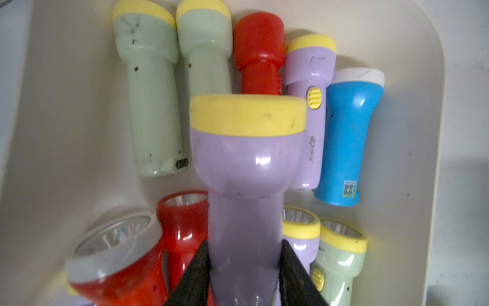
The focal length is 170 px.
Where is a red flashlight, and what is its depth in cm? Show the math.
Location: (258, 34)
Endpoints: (234, 53), (285, 53)
Size in the image = 285 - 234 = 51 px
True size ~ 4.3 cm
Depth = focal length * true size / size in the image = 170 * 4.3 / 51 = 14.3 cm
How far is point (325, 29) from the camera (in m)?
0.147
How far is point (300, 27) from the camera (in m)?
0.147
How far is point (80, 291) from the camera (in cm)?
8.9
